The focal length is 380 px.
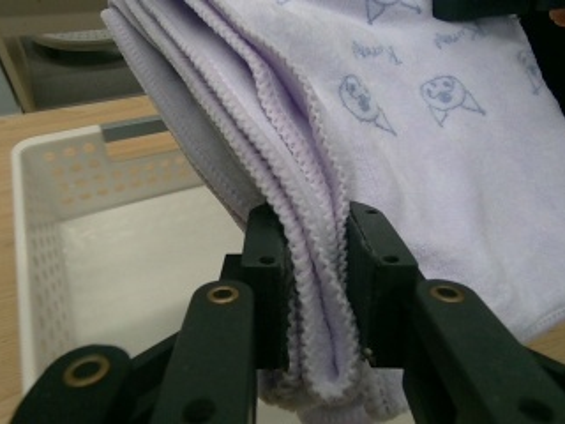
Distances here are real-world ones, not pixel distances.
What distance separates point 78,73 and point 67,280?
1618 millimetres

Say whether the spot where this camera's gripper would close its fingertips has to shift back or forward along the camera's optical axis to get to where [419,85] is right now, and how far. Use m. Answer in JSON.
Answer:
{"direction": "forward", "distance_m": 0.033}

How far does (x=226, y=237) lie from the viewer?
0.351m

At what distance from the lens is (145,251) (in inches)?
12.99

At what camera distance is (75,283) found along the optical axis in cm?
30.1

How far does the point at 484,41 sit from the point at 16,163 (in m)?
0.304

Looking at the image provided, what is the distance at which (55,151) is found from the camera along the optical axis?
302 mm

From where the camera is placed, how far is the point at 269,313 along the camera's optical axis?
0.075 m

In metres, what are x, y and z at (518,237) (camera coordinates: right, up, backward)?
(0.083, -0.009, -0.136)

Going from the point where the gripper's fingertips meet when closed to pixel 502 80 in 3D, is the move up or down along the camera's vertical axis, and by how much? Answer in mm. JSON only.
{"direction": "up", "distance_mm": 65}

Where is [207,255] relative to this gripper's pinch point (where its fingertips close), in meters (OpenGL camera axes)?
(-0.073, -0.030, -0.221)

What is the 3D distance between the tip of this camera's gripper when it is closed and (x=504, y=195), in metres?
0.081

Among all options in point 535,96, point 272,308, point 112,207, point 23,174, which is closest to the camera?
point 272,308

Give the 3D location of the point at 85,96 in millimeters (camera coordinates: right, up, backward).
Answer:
(-780, 458, -1493)

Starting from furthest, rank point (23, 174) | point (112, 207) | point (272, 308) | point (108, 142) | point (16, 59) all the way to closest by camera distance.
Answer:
point (16, 59) > point (112, 207) > point (108, 142) > point (23, 174) > point (272, 308)

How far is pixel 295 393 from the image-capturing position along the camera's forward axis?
8.4 centimetres

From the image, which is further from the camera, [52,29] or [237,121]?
[52,29]

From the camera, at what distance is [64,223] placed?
0.340 metres

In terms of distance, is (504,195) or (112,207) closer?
(504,195)

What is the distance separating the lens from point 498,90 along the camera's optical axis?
0.542 feet

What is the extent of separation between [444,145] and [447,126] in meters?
0.011

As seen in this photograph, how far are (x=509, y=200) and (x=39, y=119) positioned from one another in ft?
1.606

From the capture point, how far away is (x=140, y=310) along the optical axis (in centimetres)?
29.2

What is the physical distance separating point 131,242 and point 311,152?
0.927ft

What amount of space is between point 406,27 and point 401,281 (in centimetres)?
13.4

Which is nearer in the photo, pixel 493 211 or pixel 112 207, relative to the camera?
pixel 493 211

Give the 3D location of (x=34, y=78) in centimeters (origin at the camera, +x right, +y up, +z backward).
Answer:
(-102.3, 55.0, -154.5)
